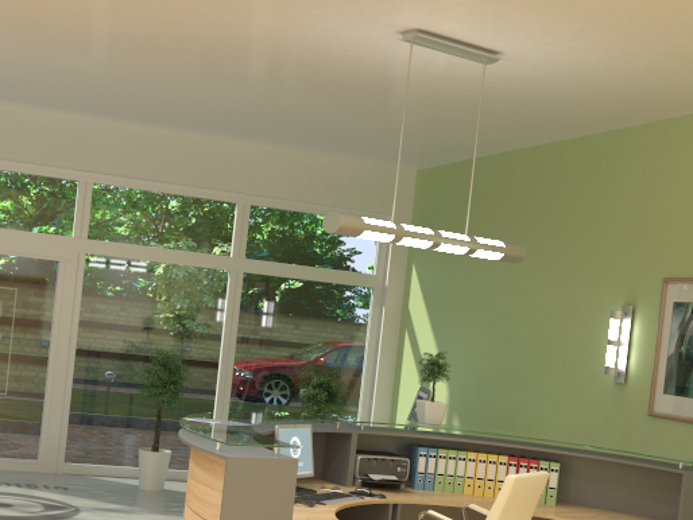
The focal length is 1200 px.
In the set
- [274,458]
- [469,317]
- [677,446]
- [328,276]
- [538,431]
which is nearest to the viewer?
[274,458]

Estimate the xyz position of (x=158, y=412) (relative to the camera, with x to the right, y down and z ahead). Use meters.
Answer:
(-1.80, 1.46, 11.30)

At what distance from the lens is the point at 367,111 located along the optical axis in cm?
984

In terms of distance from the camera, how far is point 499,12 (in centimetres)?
662

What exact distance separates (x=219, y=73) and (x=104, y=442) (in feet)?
14.9

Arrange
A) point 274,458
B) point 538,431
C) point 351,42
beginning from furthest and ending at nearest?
point 538,431 → point 351,42 → point 274,458

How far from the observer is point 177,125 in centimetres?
1156

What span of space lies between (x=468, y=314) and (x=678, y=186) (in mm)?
3131

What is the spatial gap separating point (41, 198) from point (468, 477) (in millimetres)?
5662

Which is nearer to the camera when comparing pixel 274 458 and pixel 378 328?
pixel 274 458

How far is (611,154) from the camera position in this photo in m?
9.60

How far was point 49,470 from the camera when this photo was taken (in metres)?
11.5

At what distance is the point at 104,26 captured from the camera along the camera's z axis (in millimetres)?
7779

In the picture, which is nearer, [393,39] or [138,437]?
[393,39]

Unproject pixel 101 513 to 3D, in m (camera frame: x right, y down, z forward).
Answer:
(-2.00, 2.08, 9.58)

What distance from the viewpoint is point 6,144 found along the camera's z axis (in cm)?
1135

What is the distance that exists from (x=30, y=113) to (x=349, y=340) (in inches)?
159

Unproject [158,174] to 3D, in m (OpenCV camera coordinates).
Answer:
(-1.87, -0.85, 11.90)

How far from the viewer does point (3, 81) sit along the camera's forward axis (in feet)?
33.1

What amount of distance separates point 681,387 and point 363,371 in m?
4.93

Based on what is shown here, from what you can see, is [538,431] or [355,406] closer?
[538,431]

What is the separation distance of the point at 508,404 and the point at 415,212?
300 cm

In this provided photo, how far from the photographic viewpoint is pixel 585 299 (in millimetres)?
9654
